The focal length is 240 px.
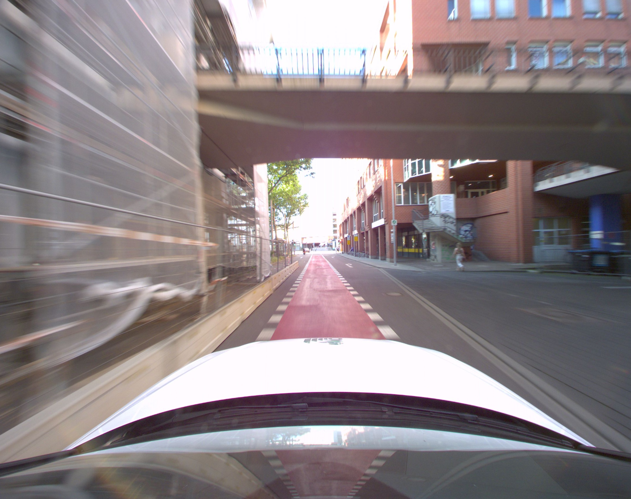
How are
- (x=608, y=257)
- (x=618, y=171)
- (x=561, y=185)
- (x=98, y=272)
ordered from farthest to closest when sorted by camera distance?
1. (x=561, y=185)
2. (x=608, y=257)
3. (x=618, y=171)
4. (x=98, y=272)

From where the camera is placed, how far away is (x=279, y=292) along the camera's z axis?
333 inches

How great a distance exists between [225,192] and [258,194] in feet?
5.46

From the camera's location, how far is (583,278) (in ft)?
33.2

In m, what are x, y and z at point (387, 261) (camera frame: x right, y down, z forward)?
(6.45, 1.25, 22.62)

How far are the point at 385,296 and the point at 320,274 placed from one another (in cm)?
711

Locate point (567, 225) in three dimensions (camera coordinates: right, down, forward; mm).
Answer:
(16846, -1544, 16057)

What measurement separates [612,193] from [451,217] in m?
8.45

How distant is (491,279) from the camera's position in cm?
1024

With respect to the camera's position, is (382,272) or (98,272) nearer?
(98,272)

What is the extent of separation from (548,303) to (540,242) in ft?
44.3

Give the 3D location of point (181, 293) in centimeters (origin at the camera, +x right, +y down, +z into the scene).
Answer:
(-259, 85, 443)

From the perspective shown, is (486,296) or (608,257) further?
(608,257)

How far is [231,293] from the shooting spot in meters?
8.51

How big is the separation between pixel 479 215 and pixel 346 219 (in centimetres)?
3450

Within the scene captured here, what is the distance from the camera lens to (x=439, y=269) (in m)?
14.9

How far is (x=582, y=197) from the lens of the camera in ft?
51.8

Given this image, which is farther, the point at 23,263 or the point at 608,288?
the point at 608,288

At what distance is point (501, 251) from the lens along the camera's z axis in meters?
17.2

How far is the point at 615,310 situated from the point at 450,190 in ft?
63.0

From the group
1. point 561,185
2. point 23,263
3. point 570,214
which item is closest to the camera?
point 23,263

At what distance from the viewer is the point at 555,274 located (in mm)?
11377

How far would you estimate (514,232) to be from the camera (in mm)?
15888
